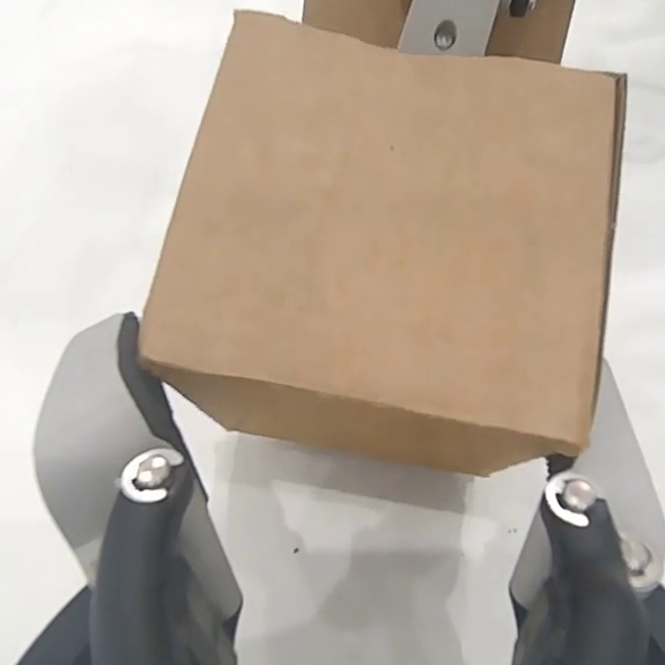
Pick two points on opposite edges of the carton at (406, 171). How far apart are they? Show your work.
Actual size ≈ 8.1 cm
Endpoints: (199, 129), (614, 214)
Size in pixels = √((614 − 199)² + (214 − 129)²) = 424 px
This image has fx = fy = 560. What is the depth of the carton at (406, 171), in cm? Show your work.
Distance from the camera = focal length × actual size ÷ size in pixels = 560 × 8.1 ÷ 424 = 10.7 cm
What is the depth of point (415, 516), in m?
0.166
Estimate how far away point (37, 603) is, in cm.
15.1
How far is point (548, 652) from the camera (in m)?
0.070
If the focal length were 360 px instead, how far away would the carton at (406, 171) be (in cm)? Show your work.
Distance from the camera = focal length × actual size ÷ size in pixels = 360 × 8.1 ÷ 424 = 6.9 cm
